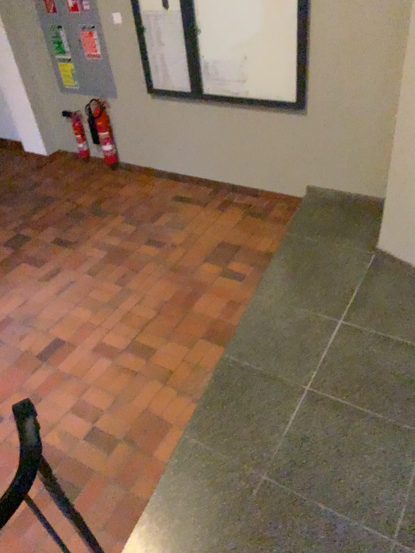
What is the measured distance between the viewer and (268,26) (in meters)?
3.36

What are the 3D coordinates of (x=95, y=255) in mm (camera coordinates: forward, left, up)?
(3869, 933, 131)

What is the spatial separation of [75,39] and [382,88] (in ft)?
9.51

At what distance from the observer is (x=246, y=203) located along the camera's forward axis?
4258 mm

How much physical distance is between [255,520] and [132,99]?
3814 millimetres

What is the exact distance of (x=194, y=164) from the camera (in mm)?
4504

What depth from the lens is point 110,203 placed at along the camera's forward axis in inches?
178

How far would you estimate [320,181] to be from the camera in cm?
391

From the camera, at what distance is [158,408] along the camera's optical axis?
2.63 metres

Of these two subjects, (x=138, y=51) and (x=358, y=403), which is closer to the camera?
(x=358, y=403)

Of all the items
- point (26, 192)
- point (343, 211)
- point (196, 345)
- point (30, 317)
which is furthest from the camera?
point (26, 192)

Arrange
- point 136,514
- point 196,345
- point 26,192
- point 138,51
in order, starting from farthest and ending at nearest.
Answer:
point 26,192 > point 138,51 > point 196,345 > point 136,514

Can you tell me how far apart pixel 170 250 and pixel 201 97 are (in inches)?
54.0

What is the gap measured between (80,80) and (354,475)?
175 inches

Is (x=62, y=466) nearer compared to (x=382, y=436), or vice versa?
(x=382, y=436)

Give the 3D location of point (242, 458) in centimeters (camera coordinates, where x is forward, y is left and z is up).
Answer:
(218, -17, -89)

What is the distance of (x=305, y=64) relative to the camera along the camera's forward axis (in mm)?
3391

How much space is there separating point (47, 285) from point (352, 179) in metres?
2.58

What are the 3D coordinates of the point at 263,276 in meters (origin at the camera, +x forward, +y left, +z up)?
(3.20, -0.40, -0.04)

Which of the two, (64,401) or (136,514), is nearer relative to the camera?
(136,514)

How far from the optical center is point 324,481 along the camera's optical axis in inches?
81.0

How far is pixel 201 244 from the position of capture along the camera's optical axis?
3.84m

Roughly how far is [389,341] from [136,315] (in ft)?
5.45
